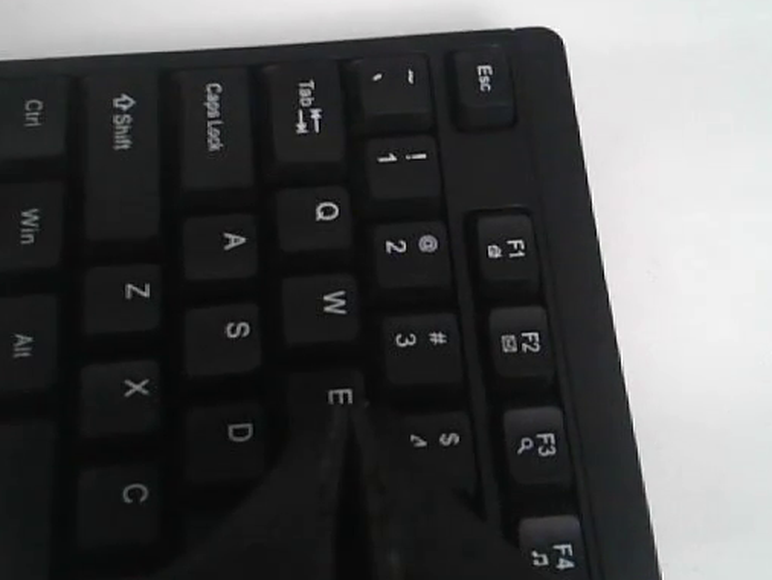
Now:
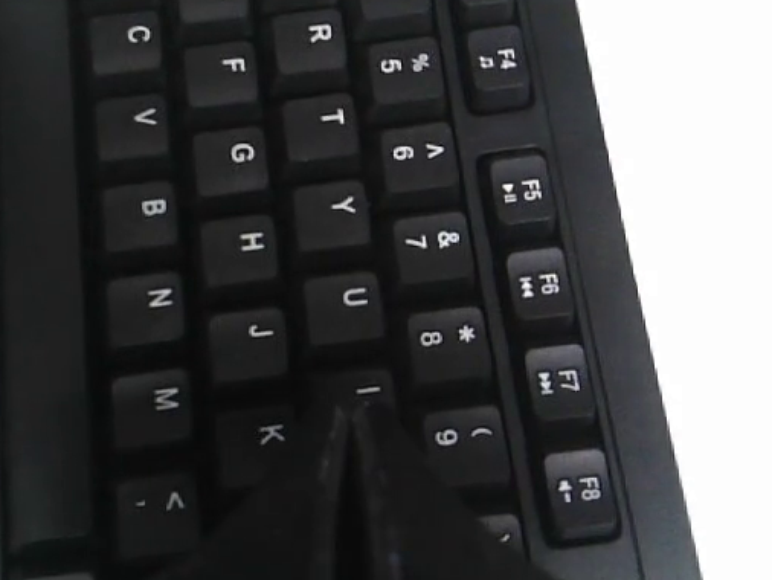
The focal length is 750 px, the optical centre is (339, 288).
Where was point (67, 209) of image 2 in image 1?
out of view
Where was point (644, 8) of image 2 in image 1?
[709, 438]
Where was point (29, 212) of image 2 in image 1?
out of view
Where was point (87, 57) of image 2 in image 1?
[72, 516]
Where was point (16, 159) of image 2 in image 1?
out of view
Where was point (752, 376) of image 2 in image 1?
out of view
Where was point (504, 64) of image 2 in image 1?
[560, 562]
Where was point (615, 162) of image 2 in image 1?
out of view
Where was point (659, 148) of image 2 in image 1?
out of view
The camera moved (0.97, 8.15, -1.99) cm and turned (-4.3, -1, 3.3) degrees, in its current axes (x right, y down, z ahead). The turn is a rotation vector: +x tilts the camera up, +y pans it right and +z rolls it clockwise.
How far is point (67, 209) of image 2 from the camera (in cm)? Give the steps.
Match in image 1: out of view, so can't triangulate
Depth: about 15.1 cm
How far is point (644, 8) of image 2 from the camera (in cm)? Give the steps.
Match in image 1: (709, 438)
Lens distortion: small
With the camera's turn undone = (709, 438) rotated by (4.3, 1, -3.3) degrees = (728, 360)
Shift in y = 360 - 8 = 352 px
Pixels from centre = 360 - 288 = 72 px
Depth = (focal length * move down - pixels from centre * move ahead) / shift = (750 * 8.15 - 72 * (-1.99)) / 352 = (6112.5 - (-143.28)) / 352 = 6255.78 / 352 = 17.8 cm
